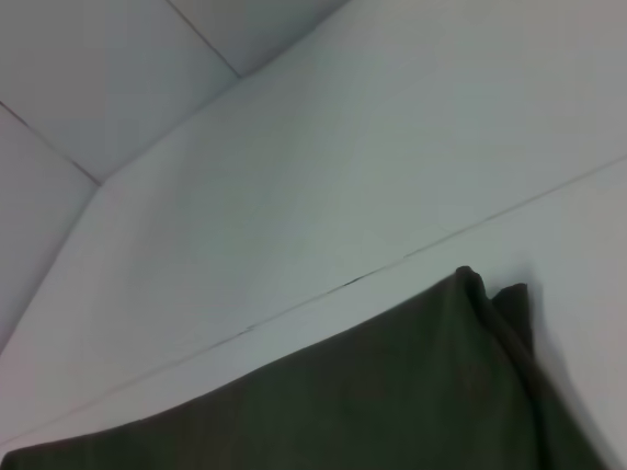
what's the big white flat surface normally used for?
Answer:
Putting things on to work
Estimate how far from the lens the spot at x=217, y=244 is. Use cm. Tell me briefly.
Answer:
71.8 centimetres.
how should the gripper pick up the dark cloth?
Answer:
Pinch a raised fold or edge gently and lift it slowly.
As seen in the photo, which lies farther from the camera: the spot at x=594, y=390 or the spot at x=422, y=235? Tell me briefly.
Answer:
The spot at x=422, y=235 sits farther back.
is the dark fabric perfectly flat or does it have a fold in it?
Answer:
It has a raised fold near its right-hand corner.
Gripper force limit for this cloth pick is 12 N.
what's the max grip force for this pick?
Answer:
12 N
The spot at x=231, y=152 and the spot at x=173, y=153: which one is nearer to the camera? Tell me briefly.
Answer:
The closer one is the spot at x=231, y=152.
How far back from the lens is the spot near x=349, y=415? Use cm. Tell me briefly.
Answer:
Close to 40.0 centimetres.
